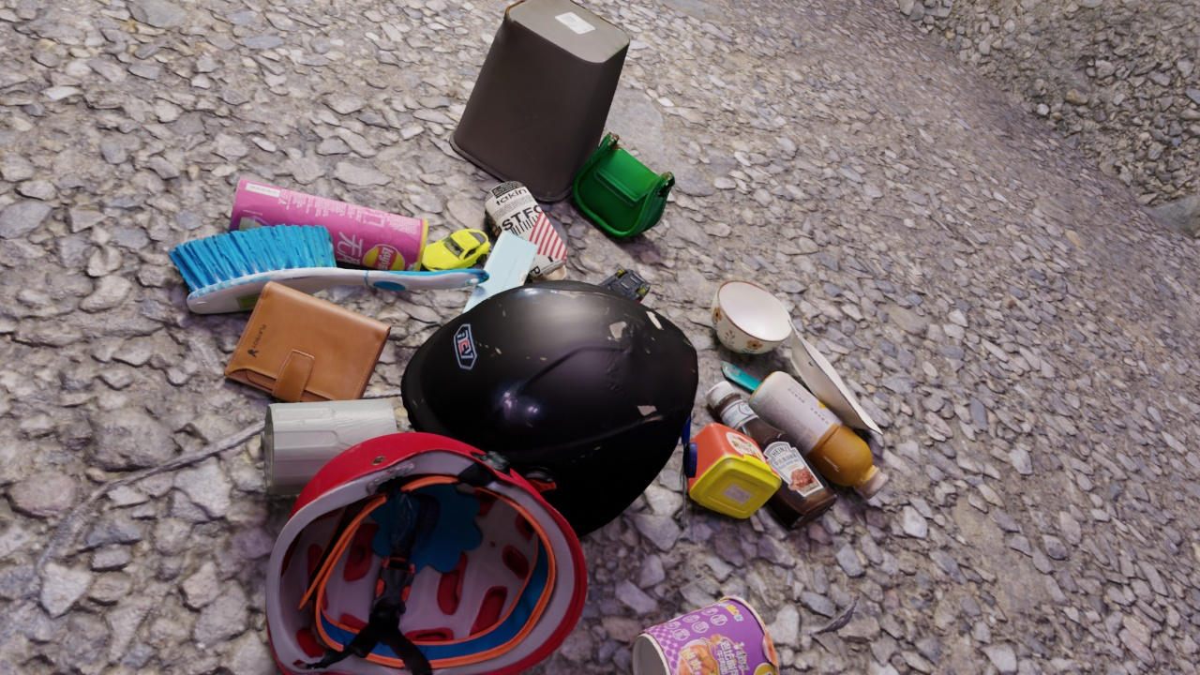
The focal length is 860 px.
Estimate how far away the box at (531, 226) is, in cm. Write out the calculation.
Edge pixels: (495, 186), (559, 279)
Physical span ~ 14.9 cm
Span in the image = sqrt((559 - 495)**2 + (279 - 186)**2) = 113 px
Depth = focal length * physical span / span in the image = 860 * 14.9 / 113 = 113.4 cm
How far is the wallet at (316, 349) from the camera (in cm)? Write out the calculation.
Edge pixels: (243, 328), (370, 378)
Physical span ~ 13.5 cm
Span in the image = sqrt((370 - 243)**2 + (378 - 328)**2) = 136 px
Depth = focal length * physical span / span in the image = 860 * 13.5 / 136 = 85.4 cm
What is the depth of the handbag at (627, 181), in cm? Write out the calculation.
Edge pixels: (583, 164), (660, 218)
Physical span ~ 13.6 cm
Span in the image = sqrt((660 - 583)**2 + (218 - 164)**2) = 94 px
Depth = focal length * physical span / span in the image = 860 * 13.6 / 94 = 124.4 cm
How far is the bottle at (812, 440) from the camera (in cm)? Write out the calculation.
Edge pixels: (762, 381), (877, 491)
Physical span ~ 19.8 cm
Span in the image = sqrt((877 - 762)**2 + (491 - 381)**2) = 159 px
Depth = focal length * physical span / span in the image = 860 * 19.8 / 159 = 107.1 cm
